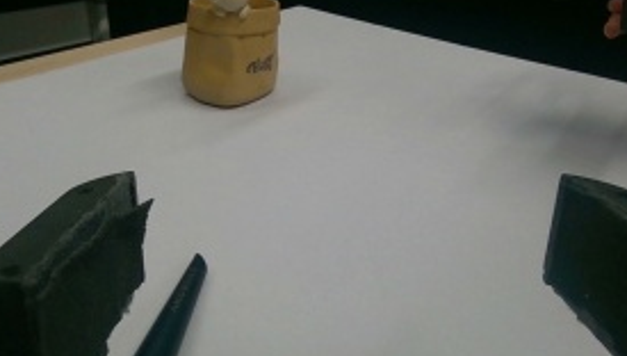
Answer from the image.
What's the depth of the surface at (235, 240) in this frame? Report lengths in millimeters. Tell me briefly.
I'd say 267 millimetres.
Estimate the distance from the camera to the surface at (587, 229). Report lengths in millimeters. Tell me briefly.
91 millimetres from the camera.
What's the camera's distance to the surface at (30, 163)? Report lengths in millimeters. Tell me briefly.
313 millimetres or so.
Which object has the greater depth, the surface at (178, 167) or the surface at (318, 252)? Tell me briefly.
The surface at (178, 167), it's more distant.
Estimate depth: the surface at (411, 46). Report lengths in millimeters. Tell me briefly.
588 millimetres or so.
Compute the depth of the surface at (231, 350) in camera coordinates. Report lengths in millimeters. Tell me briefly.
The camera is 208 millimetres from the surface at (231, 350).
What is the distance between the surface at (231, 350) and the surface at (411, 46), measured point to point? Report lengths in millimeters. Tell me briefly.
That's roughly 468 millimetres.
